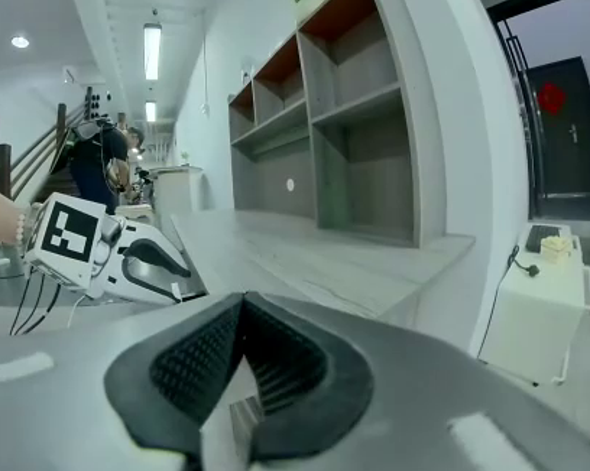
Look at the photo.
<question>Let me know the depth of the spot at pixel 259,114. Report lengths in inches.</question>
<answer>~29.8 inches</answer>
<question>What's the depth to the spot at pixel 159,191 (inches)?</question>
<answer>~65.8 inches</answer>
<question>nearer the camera? the spot at pixel 226,110 or the spot at pixel 284,259</question>
<answer>The spot at pixel 284,259</answer>
<question>Compute the depth of the spot at pixel 305,226 in camera coordinates. Report lengths in inches.</question>
<answer>~25.6 inches</answer>
<question>Which of the spot at pixel 378,71 and the spot at pixel 386,307 is the camera farther from?</question>
<answer>The spot at pixel 378,71</answer>
<question>What's the as-the-crow-flies distance from the spot at pixel 386,307 to the spot at pixel 305,226 (inches)?</question>
<answer>~17.4 inches</answer>
